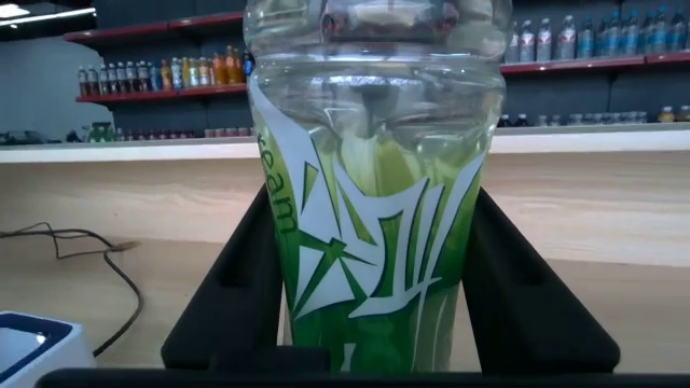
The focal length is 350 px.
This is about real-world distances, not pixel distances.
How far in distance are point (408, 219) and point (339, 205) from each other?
0.02 metres

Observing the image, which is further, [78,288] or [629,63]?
[629,63]

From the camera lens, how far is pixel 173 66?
7.197 feet

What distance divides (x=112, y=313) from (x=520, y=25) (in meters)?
1.96

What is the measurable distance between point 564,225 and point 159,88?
2.45 meters

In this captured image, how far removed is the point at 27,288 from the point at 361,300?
572 millimetres

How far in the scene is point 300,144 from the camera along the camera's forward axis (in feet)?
0.26

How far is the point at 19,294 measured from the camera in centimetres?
45.0

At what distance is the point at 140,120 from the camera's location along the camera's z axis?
2.51m

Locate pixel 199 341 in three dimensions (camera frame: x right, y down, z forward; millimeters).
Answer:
(-28, 28, 69)

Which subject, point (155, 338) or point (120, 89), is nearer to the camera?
point (155, 338)

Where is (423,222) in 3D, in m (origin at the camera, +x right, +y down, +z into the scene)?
(0.019, 0.006, 0.084)

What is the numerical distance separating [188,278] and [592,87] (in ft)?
6.80

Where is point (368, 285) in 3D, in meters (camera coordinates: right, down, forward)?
(0.006, 0.022, 0.086)

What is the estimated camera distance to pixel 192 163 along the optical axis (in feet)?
1.89

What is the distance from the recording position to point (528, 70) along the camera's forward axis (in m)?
1.69

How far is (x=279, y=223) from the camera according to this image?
9.0cm

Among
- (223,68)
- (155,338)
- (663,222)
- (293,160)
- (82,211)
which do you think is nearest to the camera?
(293,160)

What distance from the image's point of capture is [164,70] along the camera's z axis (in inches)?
87.25

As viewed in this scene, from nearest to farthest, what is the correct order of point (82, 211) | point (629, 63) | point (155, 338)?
point (155, 338)
point (82, 211)
point (629, 63)

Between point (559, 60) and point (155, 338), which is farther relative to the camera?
point (559, 60)

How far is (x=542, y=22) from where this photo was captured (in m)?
1.67

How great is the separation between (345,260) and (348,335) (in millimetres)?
22
